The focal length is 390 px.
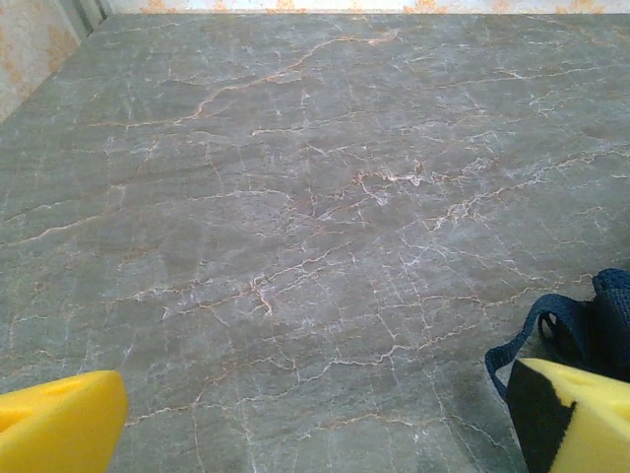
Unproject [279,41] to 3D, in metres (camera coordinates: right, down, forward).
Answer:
(-0.027, -0.170, 0.335)

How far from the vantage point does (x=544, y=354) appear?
0.157 metres

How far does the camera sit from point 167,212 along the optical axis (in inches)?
8.64

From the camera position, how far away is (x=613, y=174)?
8.50 inches

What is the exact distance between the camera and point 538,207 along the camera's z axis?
0.673ft

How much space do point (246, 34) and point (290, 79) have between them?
90 millimetres

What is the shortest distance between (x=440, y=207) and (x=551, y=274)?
0.203 feet

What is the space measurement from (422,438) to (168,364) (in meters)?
0.107

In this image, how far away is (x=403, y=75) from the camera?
0.955 ft

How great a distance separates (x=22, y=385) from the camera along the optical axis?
16.3 centimetres

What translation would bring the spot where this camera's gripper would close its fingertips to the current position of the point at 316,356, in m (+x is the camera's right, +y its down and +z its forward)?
(0.001, 0.015, 0.070)

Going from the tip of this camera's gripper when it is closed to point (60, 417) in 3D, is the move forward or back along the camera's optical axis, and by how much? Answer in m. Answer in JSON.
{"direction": "back", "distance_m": 0.021}

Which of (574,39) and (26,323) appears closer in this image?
(26,323)

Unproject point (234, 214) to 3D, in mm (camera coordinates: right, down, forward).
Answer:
(-42, -13, 216)

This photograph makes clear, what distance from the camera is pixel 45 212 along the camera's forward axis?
226 mm

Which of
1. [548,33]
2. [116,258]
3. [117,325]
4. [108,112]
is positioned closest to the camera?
[117,325]

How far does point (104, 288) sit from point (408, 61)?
26.7 centimetres

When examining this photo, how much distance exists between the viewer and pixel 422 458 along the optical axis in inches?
5.44

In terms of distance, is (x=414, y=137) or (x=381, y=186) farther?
(x=414, y=137)

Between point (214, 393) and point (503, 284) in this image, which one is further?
point (503, 284)

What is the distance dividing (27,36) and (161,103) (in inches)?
7.48

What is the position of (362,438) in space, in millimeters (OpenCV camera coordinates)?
(20, 75, 143)

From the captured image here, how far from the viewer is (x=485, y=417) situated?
145 millimetres

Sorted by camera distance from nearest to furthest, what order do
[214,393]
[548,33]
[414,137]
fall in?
[214,393]
[414,137]
[548,33]

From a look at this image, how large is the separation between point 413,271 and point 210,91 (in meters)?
0.210

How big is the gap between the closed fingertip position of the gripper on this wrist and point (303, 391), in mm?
67

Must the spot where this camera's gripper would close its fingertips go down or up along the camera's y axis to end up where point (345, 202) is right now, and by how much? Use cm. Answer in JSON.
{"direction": "up", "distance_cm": 5.4}
